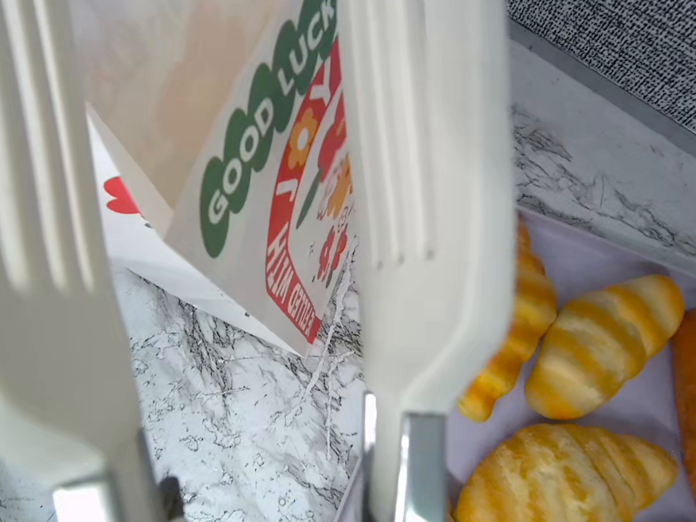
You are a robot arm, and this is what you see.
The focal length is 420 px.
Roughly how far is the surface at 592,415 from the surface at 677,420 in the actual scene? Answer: About 2.2 in.
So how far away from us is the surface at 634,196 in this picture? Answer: About 15.1 in.
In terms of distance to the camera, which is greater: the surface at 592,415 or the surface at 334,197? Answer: The surface at 592,415.
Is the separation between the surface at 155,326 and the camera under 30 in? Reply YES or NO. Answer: YES.
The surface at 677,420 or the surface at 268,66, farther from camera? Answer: The surface at 677,420.
